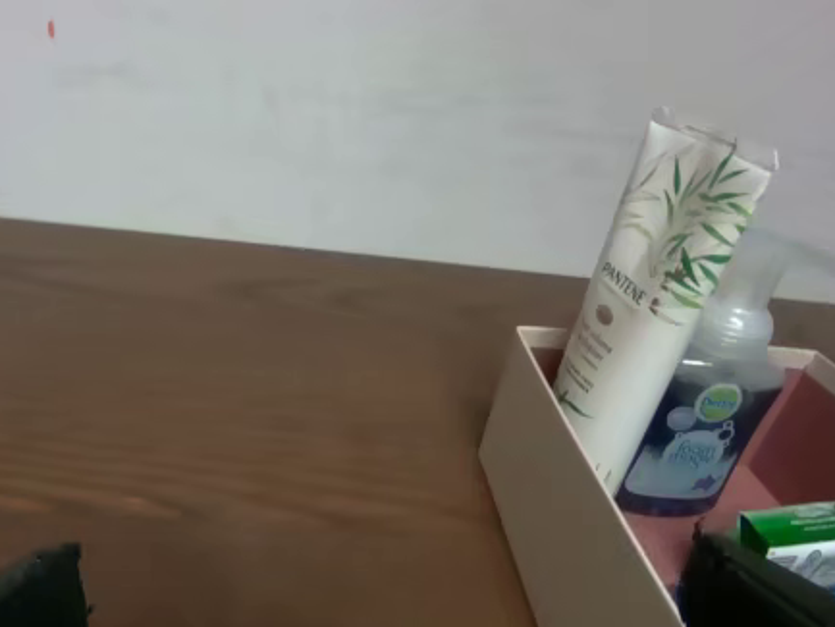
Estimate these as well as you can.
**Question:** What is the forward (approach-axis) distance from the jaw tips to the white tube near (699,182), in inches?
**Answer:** 7.1 in.

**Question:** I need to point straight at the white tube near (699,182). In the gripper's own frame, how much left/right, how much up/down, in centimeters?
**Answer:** Right by 13.0 cm; up by 2.3 cm.

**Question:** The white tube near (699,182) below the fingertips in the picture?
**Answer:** No.

